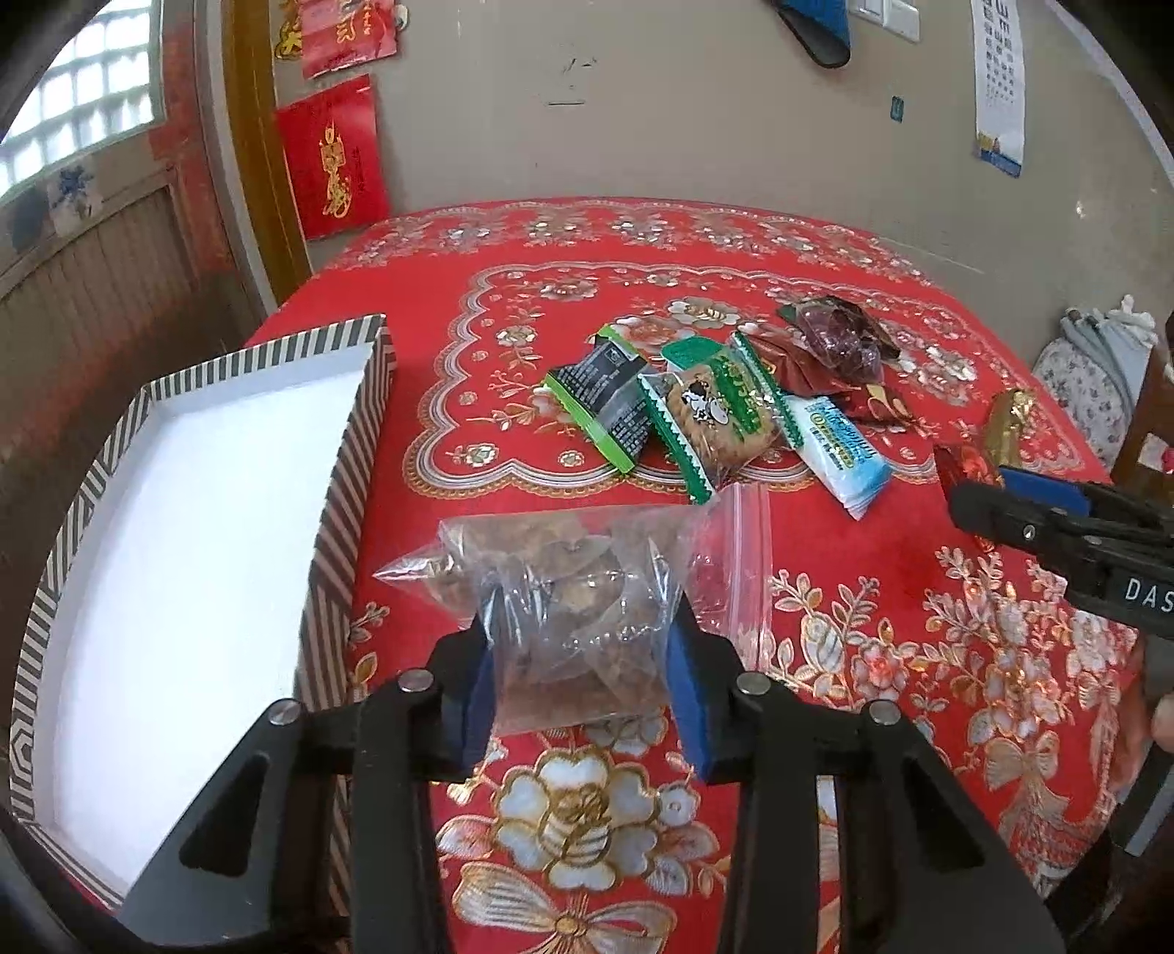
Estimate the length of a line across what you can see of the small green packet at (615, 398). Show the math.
True span ≈ 3.5 cm
Edges: (581, 428), (638, 380)
Span in the image = √((638 - 581)² + (428 - 380)²) = 75 px
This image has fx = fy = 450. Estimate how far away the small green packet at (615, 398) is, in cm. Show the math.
Depth = focal length × true span / span in the image = 450 × 3.5 / 75 = 21.0 cm
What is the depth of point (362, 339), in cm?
24.7
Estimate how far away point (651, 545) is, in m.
0.114
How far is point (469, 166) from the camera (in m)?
0.539
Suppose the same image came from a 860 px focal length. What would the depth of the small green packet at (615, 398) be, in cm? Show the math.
Depth = focal length × true span / span in the image = 860 × 3.5 / 75 = 40.1 cm
